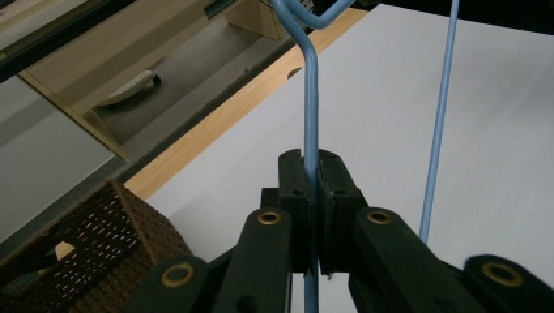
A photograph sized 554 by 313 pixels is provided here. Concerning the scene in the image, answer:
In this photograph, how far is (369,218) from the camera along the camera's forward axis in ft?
0.234

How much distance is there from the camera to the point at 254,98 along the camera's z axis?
0.572 metres

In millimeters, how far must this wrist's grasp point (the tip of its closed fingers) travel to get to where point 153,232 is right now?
252

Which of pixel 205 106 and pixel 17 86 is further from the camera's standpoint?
pixel 205 106

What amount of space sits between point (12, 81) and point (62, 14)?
310 mm

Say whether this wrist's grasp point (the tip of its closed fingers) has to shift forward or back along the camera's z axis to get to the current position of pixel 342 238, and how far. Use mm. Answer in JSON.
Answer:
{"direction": "back", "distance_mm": 34}

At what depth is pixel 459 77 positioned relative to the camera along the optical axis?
43.6cm

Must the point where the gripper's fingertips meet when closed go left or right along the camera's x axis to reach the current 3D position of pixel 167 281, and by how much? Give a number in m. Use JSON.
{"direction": "left", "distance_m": 0.031}

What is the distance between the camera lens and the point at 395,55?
505mm

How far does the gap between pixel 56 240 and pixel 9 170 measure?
3.805 ft

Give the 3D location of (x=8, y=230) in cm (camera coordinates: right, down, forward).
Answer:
(-118.3, 32.4, 124.1)

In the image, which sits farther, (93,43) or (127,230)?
(93,43)

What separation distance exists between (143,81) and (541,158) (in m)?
1.846

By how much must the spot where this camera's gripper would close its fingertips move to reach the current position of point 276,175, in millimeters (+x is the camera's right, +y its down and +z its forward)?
(-11, 21, 312)

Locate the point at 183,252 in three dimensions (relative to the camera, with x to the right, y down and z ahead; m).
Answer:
(-0.116, 0.119, 0.350)

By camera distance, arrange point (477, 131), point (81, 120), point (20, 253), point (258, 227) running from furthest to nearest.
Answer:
1. point (81, 120)
2. point (477, 131)
3. point (20, 253)
4. point (258, 227)

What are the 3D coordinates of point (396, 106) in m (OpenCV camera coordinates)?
(0.185, -0.078, 0.439)

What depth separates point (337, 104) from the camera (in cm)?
47.5

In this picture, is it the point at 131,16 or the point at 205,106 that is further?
the point at 205,106

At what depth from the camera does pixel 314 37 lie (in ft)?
2.071

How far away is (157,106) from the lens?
169.0 cm

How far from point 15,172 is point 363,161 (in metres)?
1.430

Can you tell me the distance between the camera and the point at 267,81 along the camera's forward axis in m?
0.591

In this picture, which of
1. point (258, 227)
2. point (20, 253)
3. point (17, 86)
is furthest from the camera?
point (17, 86)

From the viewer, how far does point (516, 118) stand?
0.371 m

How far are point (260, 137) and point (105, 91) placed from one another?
1131mm

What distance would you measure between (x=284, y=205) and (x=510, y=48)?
0.543 m
